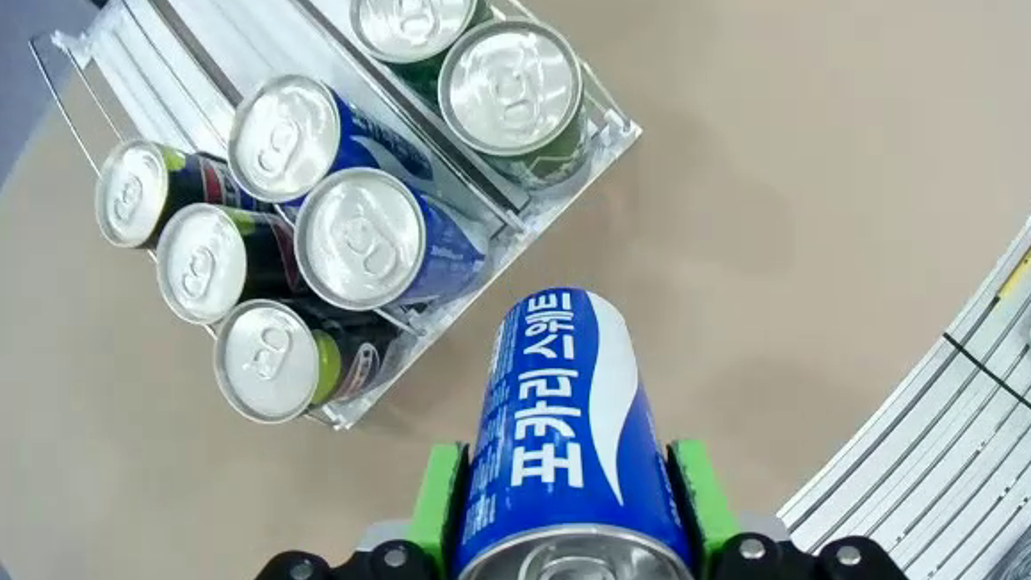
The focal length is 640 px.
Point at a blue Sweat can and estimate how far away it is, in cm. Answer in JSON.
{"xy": [381, 242], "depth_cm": 22.5}
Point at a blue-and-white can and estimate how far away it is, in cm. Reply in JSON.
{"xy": [298, 134], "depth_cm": 22.6}
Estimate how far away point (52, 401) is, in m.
0.38
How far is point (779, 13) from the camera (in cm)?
35.7
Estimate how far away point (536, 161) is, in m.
0.25
